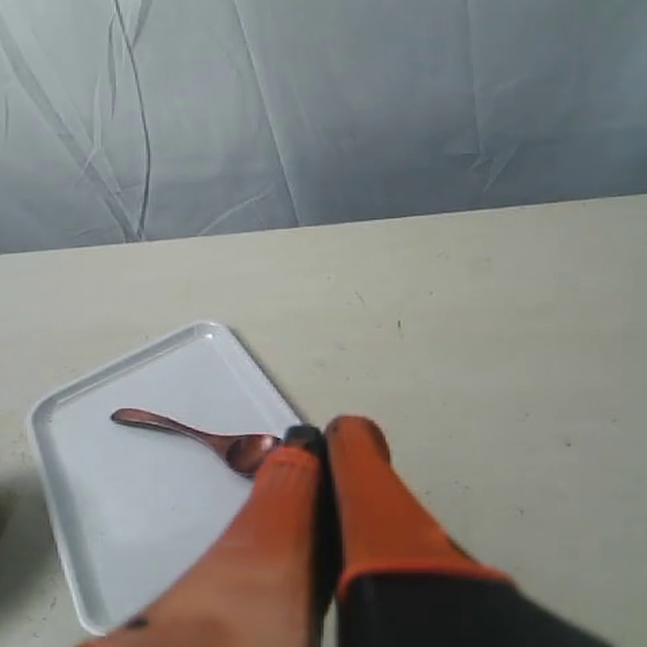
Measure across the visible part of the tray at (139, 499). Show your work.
Physical span ≈ 20.0 cm
Opposite edges: (54, 532), (260, 371)
Span in the image = √((260 − 54)² + (532 − 371)²) = 261 px
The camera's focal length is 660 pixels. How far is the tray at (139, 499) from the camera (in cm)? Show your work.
Depth = focal length × physical span ÷ span in the image = 660 × 20.0 ÷ 261 = 50.6 cm
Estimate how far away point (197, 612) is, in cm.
6.5
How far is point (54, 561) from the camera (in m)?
0.48
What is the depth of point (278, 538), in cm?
8.0
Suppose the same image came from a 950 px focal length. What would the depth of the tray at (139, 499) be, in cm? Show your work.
Depth = focal length × physical span ÷ span in the image = 950 × 20.0 ÷ 261 = 72.8 cm
